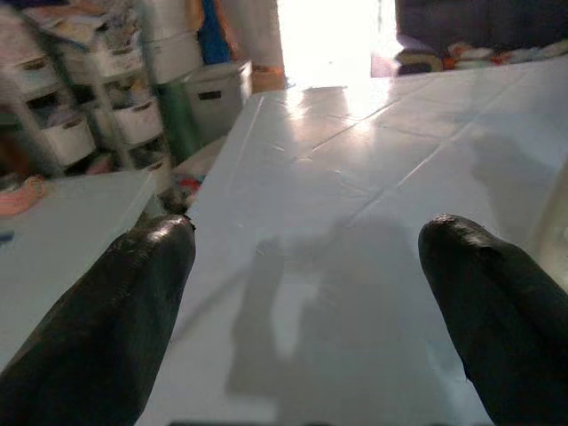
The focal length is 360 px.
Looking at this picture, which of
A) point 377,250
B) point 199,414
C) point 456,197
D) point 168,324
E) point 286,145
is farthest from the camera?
point 286,145

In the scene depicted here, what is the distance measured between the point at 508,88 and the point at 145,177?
2.735 feet

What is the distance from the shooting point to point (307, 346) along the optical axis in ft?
0.567

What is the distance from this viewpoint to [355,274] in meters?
0.211

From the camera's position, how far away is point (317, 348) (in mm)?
171

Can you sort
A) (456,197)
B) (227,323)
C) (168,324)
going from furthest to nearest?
(456,197) > (227,323) > (168,324)

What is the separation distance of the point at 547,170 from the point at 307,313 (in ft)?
0.783

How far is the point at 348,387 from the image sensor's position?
0.152 metres

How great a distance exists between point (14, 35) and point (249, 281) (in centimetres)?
142.3

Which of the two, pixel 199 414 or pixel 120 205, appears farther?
pixel 120 205

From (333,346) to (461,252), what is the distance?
0.352 ft

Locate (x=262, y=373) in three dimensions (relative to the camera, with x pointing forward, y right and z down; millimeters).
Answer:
(164, -12, 74)

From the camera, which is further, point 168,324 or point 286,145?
point 286,145

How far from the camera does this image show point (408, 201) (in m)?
0.275

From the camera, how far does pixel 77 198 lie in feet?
2.994

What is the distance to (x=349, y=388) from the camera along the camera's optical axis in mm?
152

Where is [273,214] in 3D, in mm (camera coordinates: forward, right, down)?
(280, -11, 2)

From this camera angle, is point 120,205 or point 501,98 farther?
point 120,205

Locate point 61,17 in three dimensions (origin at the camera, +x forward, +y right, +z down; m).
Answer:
(1.221, -0.774, -0.668)

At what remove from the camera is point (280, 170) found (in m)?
0.348

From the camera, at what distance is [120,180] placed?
3.185ft

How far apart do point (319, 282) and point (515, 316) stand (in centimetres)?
14.8
